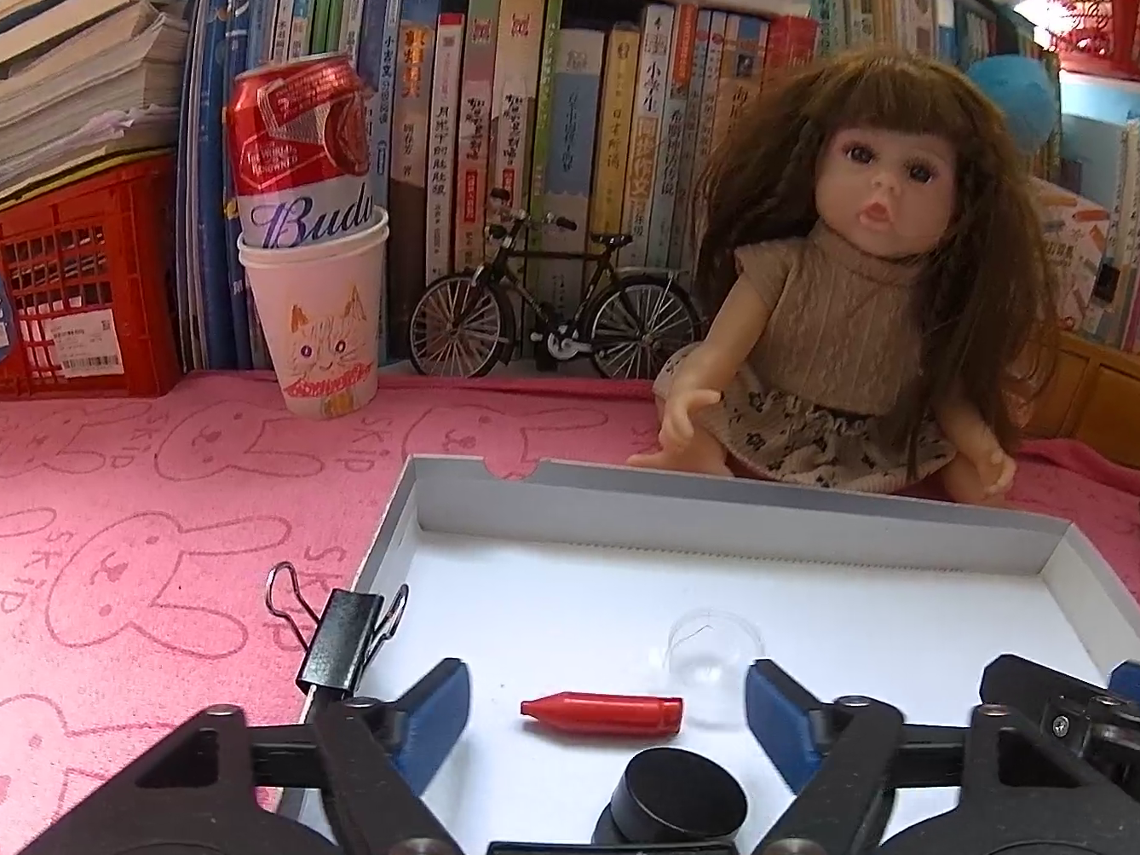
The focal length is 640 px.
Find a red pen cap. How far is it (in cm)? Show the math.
Position in the image: (602, 713)
Endpoints: (519, 712), (682, 718)
Size in the image = √((682 - 519)² + (718 - 712)²) = 163 px
Physical size ≈ 4.6 cm
Distance = focal length · physical size / size in the image = 640 · 4.6 / 163 = 18.1 cm
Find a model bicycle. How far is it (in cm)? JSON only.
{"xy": [551, 316], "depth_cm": 36.0}
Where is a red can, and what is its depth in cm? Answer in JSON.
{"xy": [300, 143], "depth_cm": 21.7}
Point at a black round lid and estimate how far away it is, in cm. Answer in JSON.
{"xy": [683, 803], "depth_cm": 14.7}
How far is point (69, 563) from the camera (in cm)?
19.6
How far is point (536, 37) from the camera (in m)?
0.28
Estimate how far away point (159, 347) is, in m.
0.31
